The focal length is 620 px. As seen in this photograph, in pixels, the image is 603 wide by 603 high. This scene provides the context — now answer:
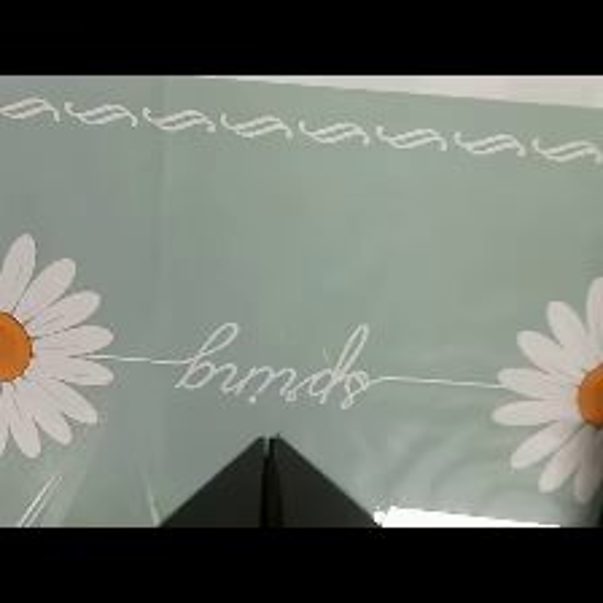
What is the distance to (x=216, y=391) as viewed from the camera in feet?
1.083

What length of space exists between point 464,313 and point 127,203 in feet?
0.582

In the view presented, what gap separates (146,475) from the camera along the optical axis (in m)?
0.345

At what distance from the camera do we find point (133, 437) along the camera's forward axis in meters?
0.339

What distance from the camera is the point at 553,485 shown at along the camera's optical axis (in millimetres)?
342

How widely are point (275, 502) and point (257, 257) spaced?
0.161 meters

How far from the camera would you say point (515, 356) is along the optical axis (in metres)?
0.321

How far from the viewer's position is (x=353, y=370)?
0.325m

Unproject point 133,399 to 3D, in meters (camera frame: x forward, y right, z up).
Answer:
(0.332, -0.069, -0.035)

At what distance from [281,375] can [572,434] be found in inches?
6.30

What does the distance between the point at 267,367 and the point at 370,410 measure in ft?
0.197

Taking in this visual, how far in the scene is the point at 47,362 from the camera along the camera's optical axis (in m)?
0.326

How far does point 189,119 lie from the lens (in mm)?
289

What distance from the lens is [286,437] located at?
337 mm

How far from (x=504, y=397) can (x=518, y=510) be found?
70 mm

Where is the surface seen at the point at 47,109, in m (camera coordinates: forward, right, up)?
(0.289, -0.100, 0.106)

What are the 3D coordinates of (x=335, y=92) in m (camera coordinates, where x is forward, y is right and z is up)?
(0.284, 0.034, 0.112)

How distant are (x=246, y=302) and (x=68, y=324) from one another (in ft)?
0.305
